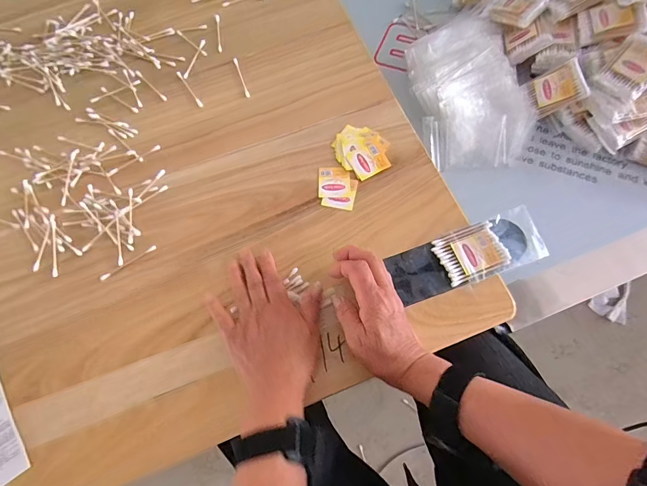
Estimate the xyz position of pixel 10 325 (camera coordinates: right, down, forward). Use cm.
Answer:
(-35.5, 9.3, 42.4)

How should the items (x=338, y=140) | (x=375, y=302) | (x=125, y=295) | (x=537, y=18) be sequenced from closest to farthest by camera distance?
(x=375, y=302)
(x=125, y=295)
(x=338, y=140)
(x=537, y=18)

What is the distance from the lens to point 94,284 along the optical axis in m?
0.44

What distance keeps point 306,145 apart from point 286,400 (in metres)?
0.31

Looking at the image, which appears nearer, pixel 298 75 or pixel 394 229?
pixel 394 229

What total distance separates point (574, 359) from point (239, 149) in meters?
0.90

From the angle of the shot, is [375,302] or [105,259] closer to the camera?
[375,302]

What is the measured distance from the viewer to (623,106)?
48.2cm

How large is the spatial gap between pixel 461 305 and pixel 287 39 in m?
0.44

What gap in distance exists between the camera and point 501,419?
28.1 cm

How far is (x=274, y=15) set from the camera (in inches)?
22.22

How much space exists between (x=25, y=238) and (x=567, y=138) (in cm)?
72.7

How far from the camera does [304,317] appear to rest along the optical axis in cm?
39.1

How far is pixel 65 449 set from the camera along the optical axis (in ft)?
1.25

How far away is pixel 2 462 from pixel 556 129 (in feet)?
2.54

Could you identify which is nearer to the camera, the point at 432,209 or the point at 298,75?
the point at 432,209

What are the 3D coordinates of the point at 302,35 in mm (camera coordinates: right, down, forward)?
(-30, -305, 550)

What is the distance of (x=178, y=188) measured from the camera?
477 millimetres

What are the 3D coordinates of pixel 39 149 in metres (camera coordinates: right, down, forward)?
(-0.378, -0.124, 0.498)

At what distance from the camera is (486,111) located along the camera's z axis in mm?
515

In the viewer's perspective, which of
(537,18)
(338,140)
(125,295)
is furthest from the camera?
(537,18)

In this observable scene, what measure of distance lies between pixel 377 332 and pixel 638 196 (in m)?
0.43

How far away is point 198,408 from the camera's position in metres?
0.39
